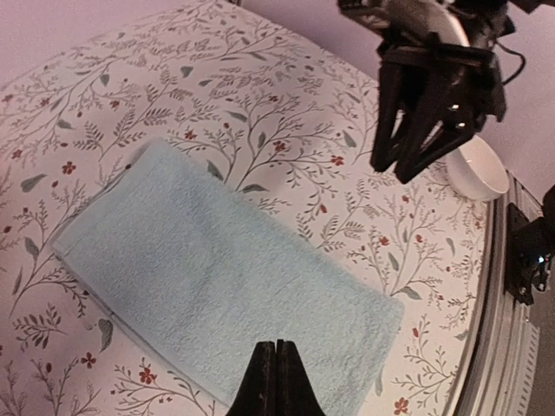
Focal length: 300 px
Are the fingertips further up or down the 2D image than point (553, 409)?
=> up
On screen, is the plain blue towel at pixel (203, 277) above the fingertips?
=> yes
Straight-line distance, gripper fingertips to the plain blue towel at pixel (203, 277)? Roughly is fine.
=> 16 cm
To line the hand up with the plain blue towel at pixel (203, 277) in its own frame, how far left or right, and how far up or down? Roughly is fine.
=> 6 cm to the left / 8 cm down
